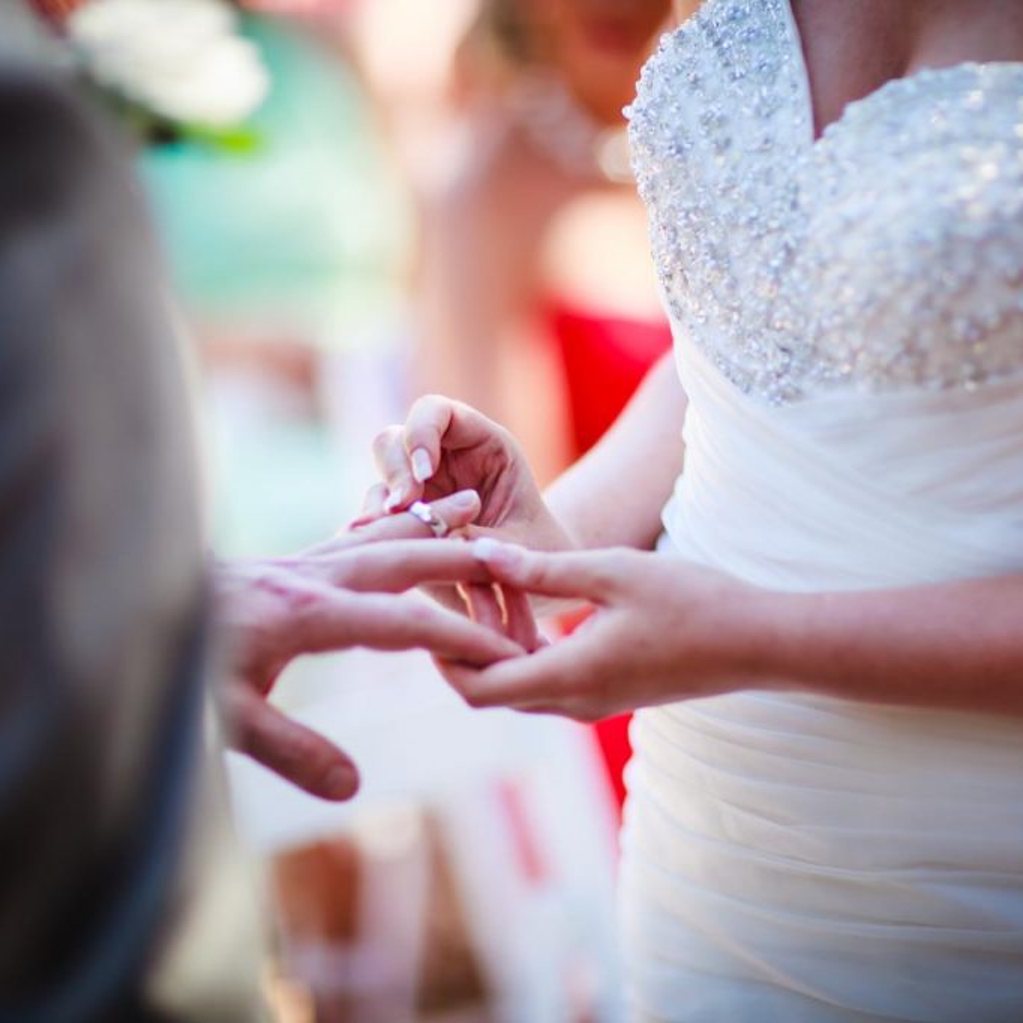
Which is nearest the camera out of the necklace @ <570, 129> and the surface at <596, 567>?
surface at <596, 567>
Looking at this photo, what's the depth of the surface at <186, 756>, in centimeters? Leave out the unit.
64
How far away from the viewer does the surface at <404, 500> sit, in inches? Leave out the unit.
37
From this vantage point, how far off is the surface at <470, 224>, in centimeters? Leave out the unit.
184
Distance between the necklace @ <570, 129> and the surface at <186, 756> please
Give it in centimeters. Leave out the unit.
129
